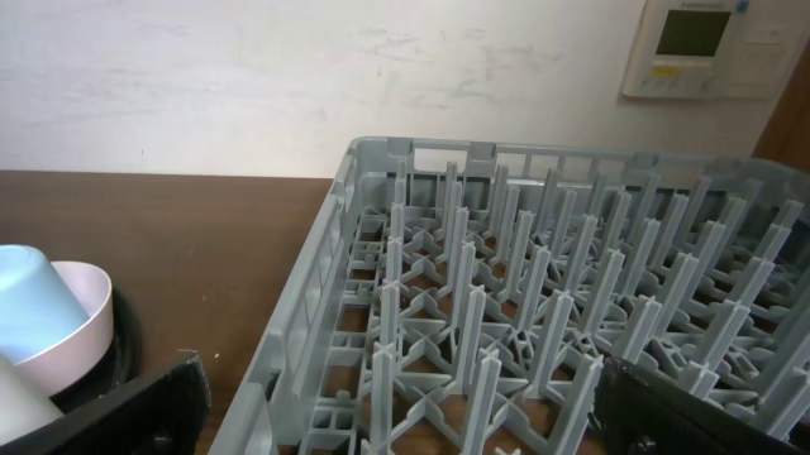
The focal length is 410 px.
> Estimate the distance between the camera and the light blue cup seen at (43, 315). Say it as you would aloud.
twenty-six centimetres
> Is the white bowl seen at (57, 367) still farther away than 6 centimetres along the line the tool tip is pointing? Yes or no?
yes
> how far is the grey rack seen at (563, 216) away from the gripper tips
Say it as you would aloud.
thirty-eight centimetres
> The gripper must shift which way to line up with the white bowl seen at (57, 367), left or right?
left
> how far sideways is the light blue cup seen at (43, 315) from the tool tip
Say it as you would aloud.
left: twenty-three centimetres
